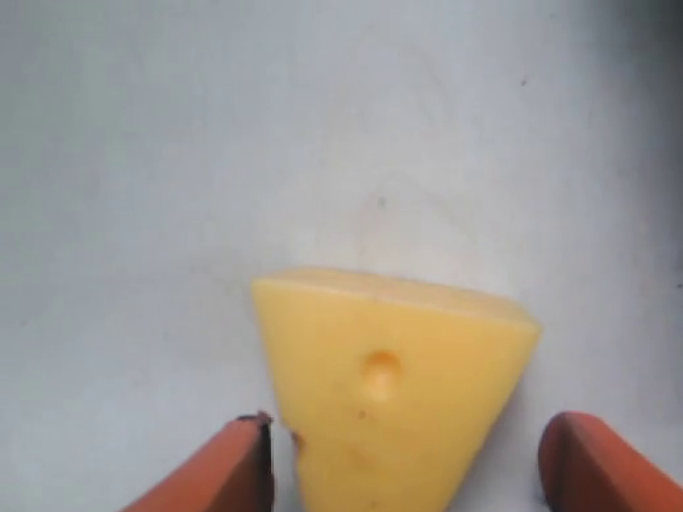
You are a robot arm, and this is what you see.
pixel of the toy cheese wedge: (388, 421)
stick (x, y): No stick visible.
